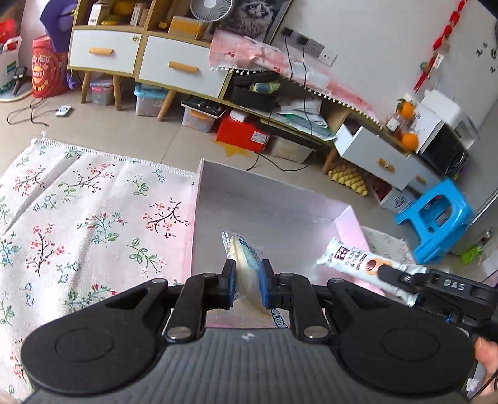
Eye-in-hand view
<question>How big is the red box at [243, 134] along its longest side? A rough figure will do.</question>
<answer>226 millimeters</answer>
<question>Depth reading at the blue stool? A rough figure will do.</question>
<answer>1231 millimeters</answer>
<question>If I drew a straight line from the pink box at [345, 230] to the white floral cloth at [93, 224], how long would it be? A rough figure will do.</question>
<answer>354 millimeters</answer>
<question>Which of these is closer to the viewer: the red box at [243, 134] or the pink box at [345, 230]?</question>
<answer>the pink box</answer>
